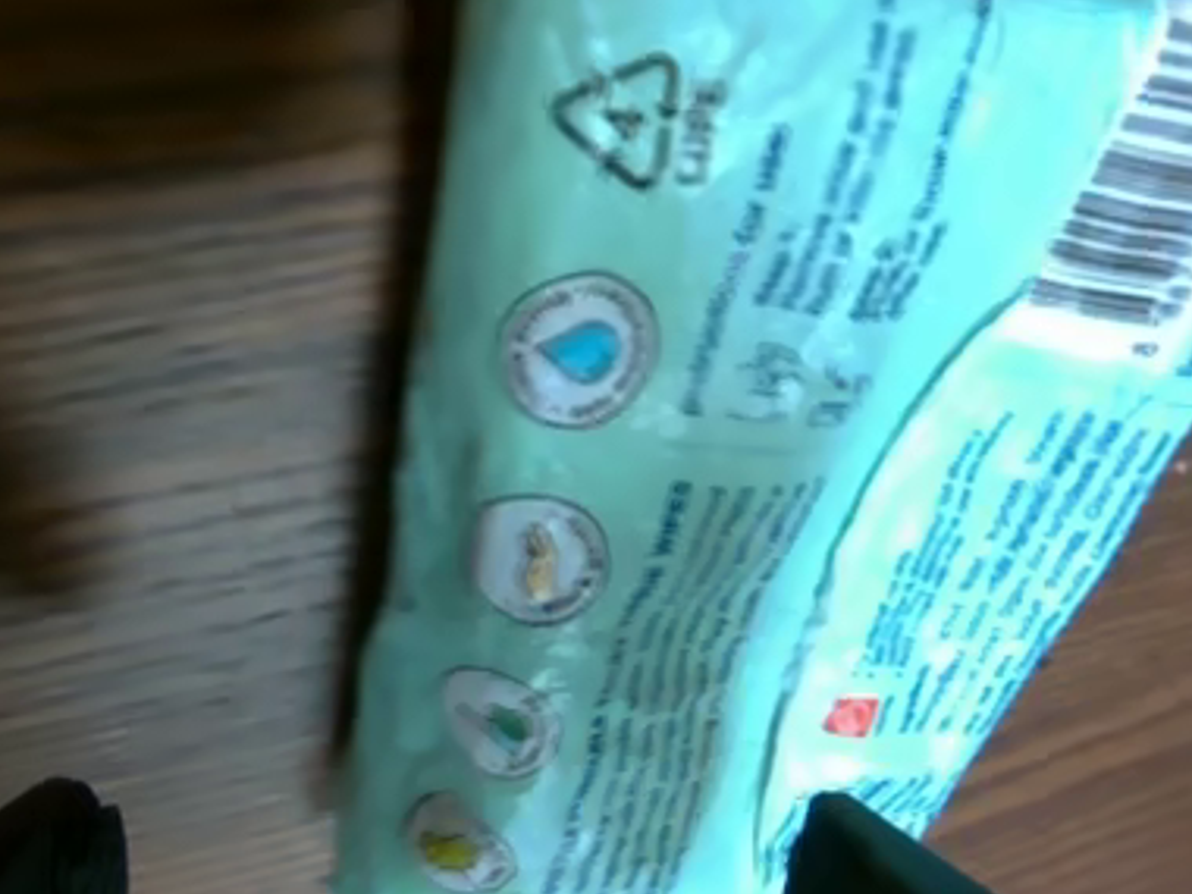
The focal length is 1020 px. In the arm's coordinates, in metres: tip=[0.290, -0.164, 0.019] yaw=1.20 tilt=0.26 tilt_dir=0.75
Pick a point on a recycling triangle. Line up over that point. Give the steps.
Recycling triangle: pixel (616, 111)
Spot straight below the gripper: (409, 730)
Offset right in the image ≈ 0.016 m
Offset up in the image ≈ 0.062 m
Image right, in the arm's axes = (cos(yaw), sin(yaw)) = (cos(1.20), sin(1.20)) = (0.362, 0.932)
Image up, in the arm's axes = (-sin(yaw), cos(yaw)) = (-0.932, 0.362)
Move = offset right × image right + offset up × image up = 0.016 × (0.362, 0.932) + 0.062 × (-0.932, 0.362) = (-0.052, 0.037) m
Target = tip + move = (0.290, -0.164) + (-0.052, 0.037) = (0.238, -0.127) m
Length of the move = √((-0.052)² + 0.037²) = 0.064 m
Already lined up (within 0.02 m)? 0.064 ≥ 0.02, so no
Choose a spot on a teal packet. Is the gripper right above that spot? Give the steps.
Teal packet: pixel (901, 164)
Spot straight below the gripper: (409, 730)
Offset right in the image ≈ 0.038 m
Offset up in the image ≈ 0.058 m
Image right, in the arm's axes = (cos(yaw), sin(yaw)) = (cos(1.20), sin(1.20)) = (0.362, 0.932)
Image up, in the arm's axes = (-sin(yaw), cos(yaw)) = (-0.932, 0.362)
Move = offset right × image right + offset up × image up = 0.038 × (0.362, 0.932) + 0.058 × (-0.932, 0.362) = (-0.040, 0.056) m
Target = tip + move = (0.290, -0.164) + (-0.040, 0.056) = (0.250, -0.108) m
Length of the move = √((-0.040)² + 0.056²) = 0.069 m
Lined up (within 0.02 m)? 0.069 ≥ 0.02, so no
